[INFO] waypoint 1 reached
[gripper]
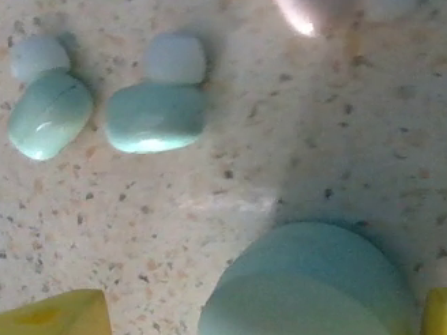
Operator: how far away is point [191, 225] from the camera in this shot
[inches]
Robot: It's roughly 5.0 inches from the lens.
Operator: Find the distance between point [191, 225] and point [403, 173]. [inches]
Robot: Roughly 2.0 inches in a straight line.
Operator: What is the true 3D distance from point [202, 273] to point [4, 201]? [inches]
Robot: Close to 2.4 inches.
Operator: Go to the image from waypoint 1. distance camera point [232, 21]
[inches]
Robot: Depth: 4.1 inches.
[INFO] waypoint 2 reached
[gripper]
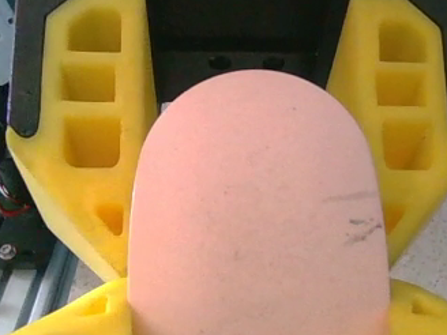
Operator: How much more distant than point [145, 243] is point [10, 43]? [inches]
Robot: Close to 14.0 inches.
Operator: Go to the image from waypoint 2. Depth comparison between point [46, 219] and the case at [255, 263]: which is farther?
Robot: Point [46, 219] sits farther back.
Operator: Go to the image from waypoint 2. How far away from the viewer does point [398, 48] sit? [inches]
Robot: It's about 4.7 inches away.
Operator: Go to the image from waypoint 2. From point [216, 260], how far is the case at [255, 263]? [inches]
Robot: About 0.2 inches, straight-line.
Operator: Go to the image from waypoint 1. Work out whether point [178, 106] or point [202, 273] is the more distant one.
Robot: Point [202, 273], by depth.
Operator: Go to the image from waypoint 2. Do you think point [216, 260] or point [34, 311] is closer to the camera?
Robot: Point [216, 260].
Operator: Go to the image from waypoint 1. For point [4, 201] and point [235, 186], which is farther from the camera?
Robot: Probably point [4, 201].
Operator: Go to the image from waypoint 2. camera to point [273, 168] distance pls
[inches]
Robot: Its depth is about 3.4 inches.
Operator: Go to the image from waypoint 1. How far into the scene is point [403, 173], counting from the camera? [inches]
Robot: Its depth is about 3.9 inches.
